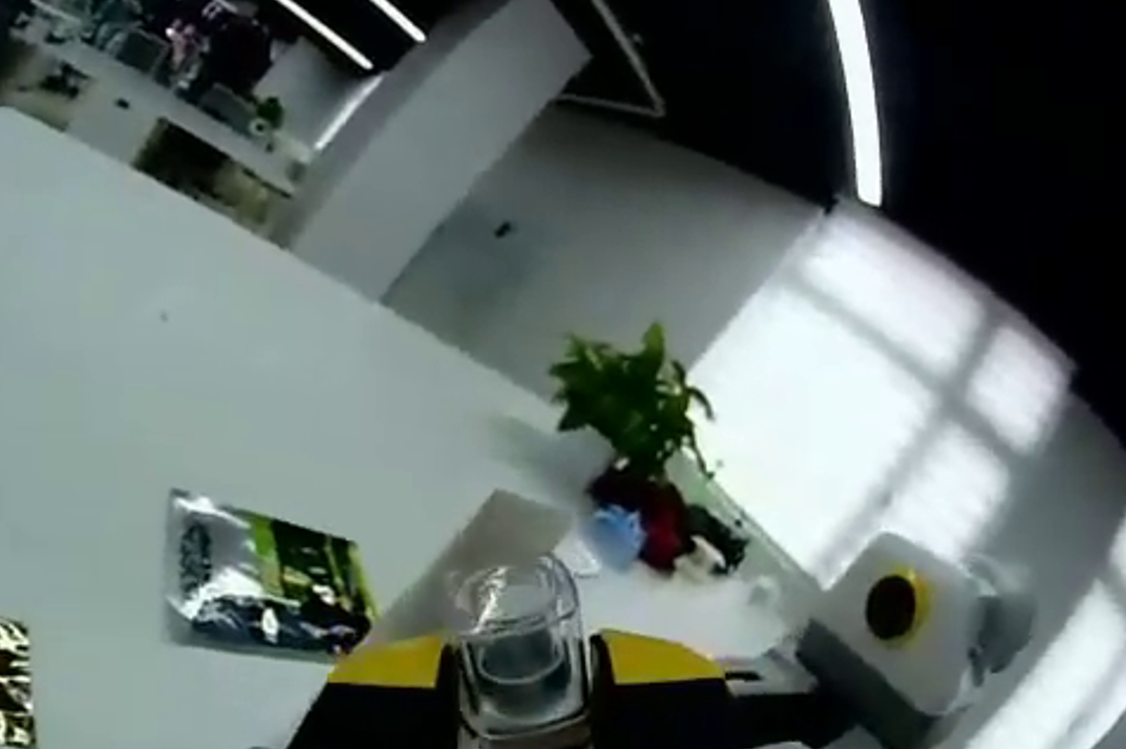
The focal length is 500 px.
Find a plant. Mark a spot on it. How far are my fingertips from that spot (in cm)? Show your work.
Where the fingertips would meet: at (498, 617), depth ~ 12.4 cm
Plant: at (636, 397), depth ~ 99.7 cm
Forward = object depth - fingertip depth = 99.7 - 12.4 = 87.3 cm
Right of the fingertips ~ 26.2 cm
Down from the fingertips ~ -10.4 cm
Distance = sqrt(forward**2 + right**2 + down**2) = sqrt(87.3**2 + 26.2**2 + (-10.4)**2) = 91.7 cm
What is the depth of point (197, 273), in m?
0.57
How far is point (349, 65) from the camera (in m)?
4.34
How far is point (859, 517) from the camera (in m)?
1.78
